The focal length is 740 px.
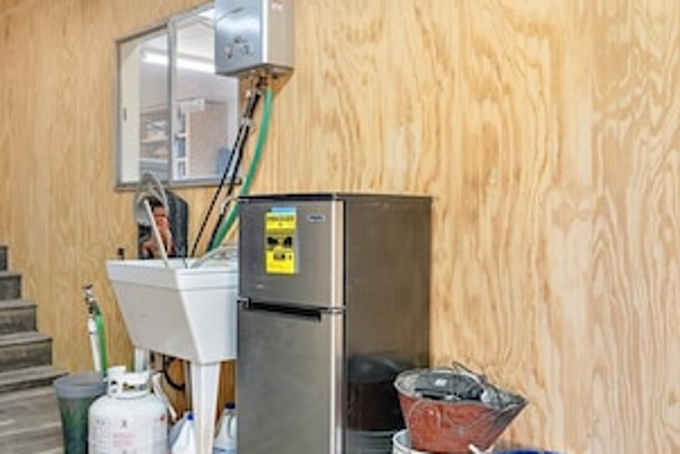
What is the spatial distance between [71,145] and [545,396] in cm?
349

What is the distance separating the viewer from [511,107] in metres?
2.48

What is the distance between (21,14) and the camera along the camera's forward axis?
5.24m

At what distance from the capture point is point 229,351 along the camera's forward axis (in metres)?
2.94

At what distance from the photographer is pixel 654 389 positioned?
2173 millimetres

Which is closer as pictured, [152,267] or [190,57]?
[152,267]

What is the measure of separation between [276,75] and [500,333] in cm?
150

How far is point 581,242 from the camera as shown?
2.31m

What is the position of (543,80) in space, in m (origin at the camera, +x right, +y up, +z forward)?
(0.64, 0.47, 2.39)

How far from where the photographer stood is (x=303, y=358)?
2452mm

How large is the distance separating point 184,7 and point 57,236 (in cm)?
193

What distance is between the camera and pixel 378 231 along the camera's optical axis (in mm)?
2511

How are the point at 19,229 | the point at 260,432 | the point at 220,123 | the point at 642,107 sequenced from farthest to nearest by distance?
the point at 19,229
the point at 220,123
the point at 260,432
the point at 642,107

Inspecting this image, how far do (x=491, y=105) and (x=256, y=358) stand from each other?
1.20 meters

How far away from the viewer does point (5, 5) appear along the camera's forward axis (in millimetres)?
5451

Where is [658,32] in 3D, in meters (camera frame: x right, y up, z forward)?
(0.89, 0.55, 2.14)

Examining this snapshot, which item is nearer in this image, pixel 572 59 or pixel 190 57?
pixel 572 59

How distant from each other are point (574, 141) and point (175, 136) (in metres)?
2.35

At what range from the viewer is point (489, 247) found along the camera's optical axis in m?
2.55

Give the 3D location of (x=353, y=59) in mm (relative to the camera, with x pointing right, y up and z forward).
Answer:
(49, 674, 2968)

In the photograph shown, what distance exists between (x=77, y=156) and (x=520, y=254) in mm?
3193

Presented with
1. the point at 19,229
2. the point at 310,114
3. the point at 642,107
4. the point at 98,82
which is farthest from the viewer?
the point at 19,229

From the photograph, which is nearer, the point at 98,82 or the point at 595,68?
the point at 595,68
